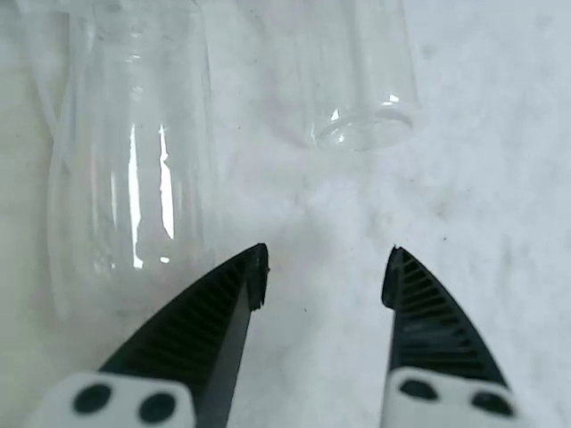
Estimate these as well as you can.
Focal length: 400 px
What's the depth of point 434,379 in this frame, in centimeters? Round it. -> 8 cm
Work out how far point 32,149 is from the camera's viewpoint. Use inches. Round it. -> 6 in
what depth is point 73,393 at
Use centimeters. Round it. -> 7 cm
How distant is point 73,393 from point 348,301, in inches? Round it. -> 4 in
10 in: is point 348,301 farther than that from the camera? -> no
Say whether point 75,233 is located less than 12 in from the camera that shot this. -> yes
